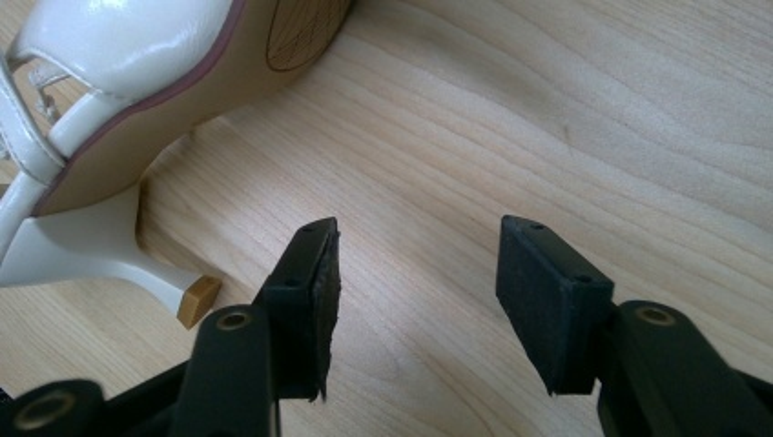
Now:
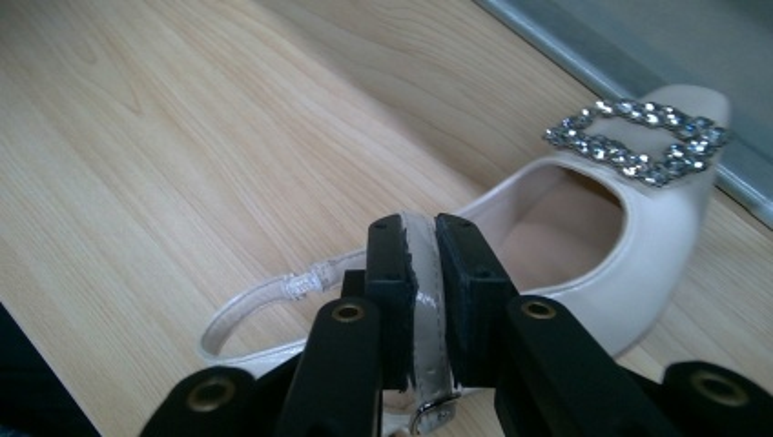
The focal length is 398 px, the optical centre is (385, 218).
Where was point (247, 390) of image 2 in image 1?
on the gripper
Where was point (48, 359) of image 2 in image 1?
out of view
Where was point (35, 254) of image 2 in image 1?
out of view
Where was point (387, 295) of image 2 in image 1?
on the gripper
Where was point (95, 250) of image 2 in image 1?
out of view
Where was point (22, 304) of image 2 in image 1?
out of view
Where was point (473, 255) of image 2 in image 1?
on the gripper
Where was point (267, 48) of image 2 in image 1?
out of view
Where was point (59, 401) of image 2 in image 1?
out of view
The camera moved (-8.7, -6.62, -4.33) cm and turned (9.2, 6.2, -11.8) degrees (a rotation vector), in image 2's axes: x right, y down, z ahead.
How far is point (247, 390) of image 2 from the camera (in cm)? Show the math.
Match in image 1: it moves with the camera, so can't triangulate
Depth ~ 5.7 cm
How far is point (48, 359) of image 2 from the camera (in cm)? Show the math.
Match in image 1: out of view, so can't triangulate
Depth ~ 20.7 cm
